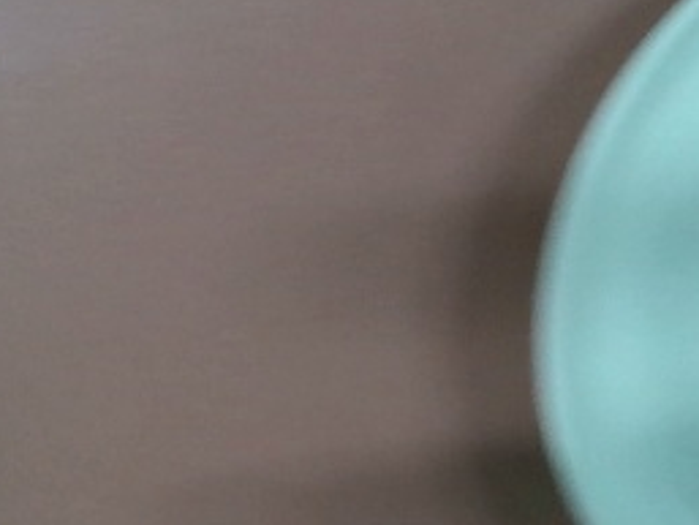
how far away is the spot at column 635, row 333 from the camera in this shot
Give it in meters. About 0.252 meters from the camera.
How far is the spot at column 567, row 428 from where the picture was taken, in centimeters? That's 23.6 centimeters.
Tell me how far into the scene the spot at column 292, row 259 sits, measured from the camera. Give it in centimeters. 25.7 centimeters or so.
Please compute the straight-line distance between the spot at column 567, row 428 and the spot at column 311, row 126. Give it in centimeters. I get 9.1 centimeters.
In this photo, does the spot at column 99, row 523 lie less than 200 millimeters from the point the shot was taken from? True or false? False
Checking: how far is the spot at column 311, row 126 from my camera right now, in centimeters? About 25.1 centimeters.
